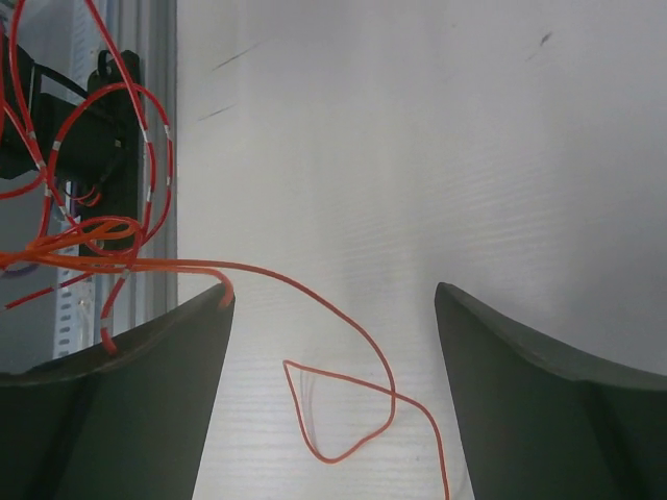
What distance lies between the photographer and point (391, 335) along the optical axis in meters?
0.219

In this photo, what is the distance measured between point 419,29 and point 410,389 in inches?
8.09

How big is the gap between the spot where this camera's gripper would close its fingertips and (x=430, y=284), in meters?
0.081

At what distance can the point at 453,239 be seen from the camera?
210mm

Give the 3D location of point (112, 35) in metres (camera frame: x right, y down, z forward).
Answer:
(-0.226, -0.223, 0.409)

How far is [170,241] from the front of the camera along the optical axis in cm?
32.0

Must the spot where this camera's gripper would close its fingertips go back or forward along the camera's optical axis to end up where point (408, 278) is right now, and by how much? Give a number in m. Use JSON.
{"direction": "forward", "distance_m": 0.069}

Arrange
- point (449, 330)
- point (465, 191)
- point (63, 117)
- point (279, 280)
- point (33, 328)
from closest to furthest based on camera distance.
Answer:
point (449, 330) → point (465, 191) → point (279, 280) → point (63, 117) → point (33, 328)

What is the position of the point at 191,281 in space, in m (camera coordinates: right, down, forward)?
(-0.107, 0.020, 0.301)

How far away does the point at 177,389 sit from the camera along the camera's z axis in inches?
3.92

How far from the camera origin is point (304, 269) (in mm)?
252

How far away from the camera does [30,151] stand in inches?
11.32

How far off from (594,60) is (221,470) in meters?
0.311

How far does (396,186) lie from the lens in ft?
0.756

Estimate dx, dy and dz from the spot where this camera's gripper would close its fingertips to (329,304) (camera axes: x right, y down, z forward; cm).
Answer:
(-0.2, 1.2, 9.0)

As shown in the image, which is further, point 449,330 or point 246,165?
point 246,165

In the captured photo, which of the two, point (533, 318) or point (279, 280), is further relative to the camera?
point (279, 280)

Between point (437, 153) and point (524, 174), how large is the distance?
1.84 inches

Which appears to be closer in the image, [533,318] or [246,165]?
[533,318]

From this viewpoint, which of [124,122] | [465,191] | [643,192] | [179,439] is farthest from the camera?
[124,122]

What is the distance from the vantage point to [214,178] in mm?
306

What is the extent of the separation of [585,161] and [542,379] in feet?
0.494

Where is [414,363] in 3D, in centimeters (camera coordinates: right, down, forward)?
(4.1, 5.6, 21.0)

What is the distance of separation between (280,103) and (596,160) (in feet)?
0.647

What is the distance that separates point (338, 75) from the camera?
264mm

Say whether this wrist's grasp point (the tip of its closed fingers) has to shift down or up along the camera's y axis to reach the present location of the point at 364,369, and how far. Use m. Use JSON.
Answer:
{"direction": "down", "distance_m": 0.045}
